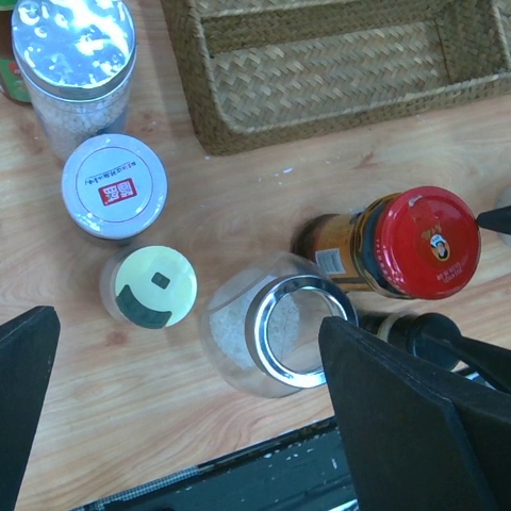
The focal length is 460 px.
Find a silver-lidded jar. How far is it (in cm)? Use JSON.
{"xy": [75, 34], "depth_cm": 21.0}
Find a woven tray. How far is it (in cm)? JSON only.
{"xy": [303, 68], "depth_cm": 39.5}
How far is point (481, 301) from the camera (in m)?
0.42
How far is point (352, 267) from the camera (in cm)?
29.5
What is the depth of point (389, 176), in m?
0.41
